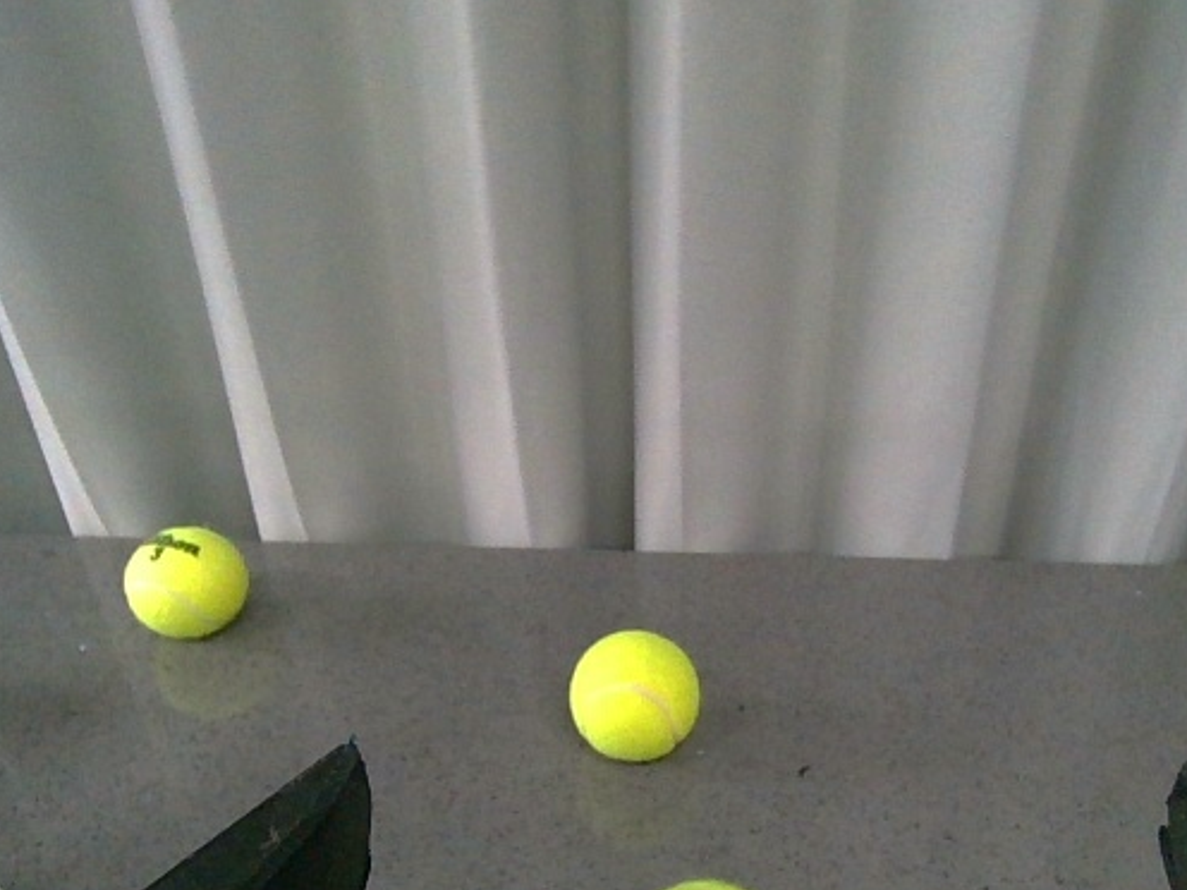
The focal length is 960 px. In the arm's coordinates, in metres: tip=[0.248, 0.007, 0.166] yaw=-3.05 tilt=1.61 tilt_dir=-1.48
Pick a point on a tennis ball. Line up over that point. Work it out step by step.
Tennis ball: at (632, 683)
Spot straight below the gripper: below the image
Error right in the image ≈ -0.035 m
Error up in the image ≈ 0.315 m
Image right, in the arm's axes = (cos(yaw), sin(yaw)) = (cos(-3.05), sin(-3.05)) = (-0.996, -0.091)
Image up, in the arm's axes = (-sin(yaw), cos(yaw)) = (0.091, -0.996)
Move = error right * image right + error up * image up = -0.035 * (-0.996, -0.091) + 0.315 * (0.091, -0.996) = (0.064, -0.311) m
New position = tip + move = (0.248, 0.007) + (0.064, -0.311) = (0.312, -0.304) m
Distance to move = sqrt(0.064^2 + (-0.311)^2) = 0.318 m
Lined up before moving (within 0.02 m)? 0.318 >= 0.02, so no
